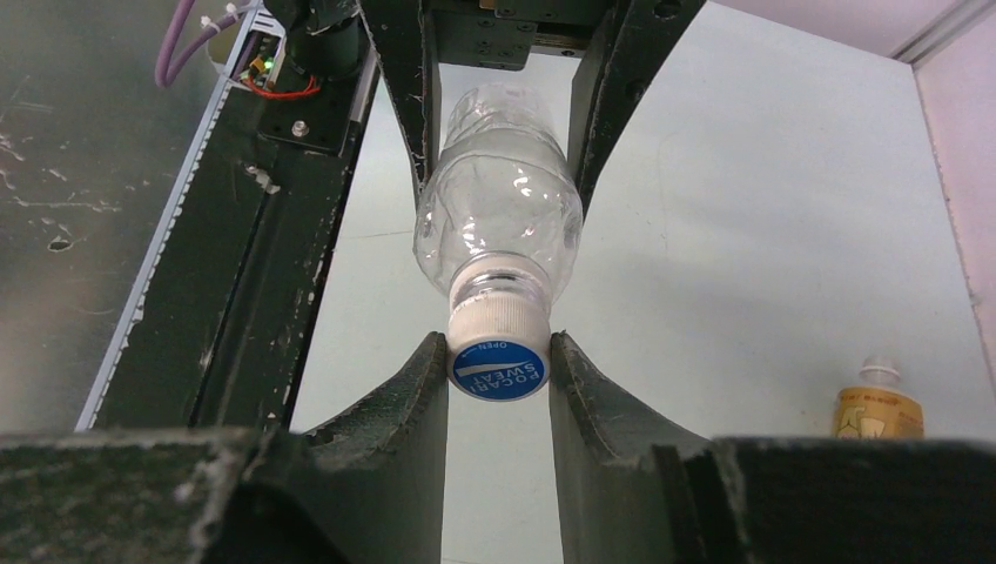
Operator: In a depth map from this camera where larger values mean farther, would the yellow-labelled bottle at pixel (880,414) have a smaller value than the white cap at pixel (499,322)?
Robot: no
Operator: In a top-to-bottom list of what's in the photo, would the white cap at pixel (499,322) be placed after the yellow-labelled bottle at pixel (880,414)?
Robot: no
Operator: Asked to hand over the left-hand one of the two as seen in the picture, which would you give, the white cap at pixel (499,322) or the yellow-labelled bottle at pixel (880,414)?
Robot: the white cap
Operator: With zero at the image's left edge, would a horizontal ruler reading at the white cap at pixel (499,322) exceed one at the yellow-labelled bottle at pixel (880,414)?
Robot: no
